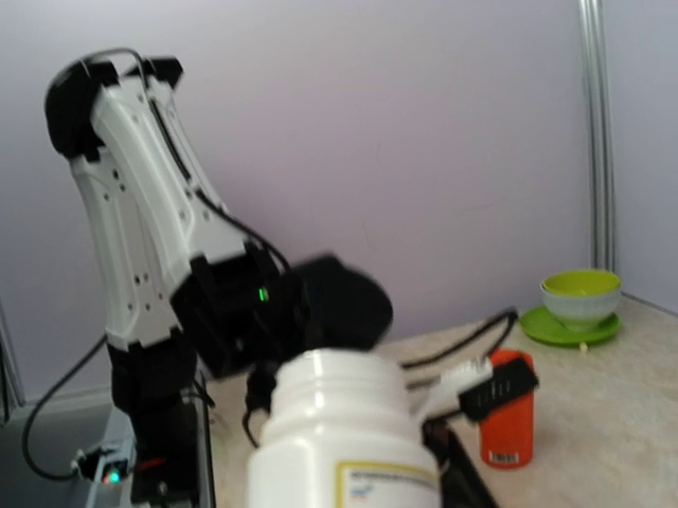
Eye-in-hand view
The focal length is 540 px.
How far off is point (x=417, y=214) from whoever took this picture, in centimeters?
roughly 84.8 cm
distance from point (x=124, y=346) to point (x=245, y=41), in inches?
roughly 18.1 in
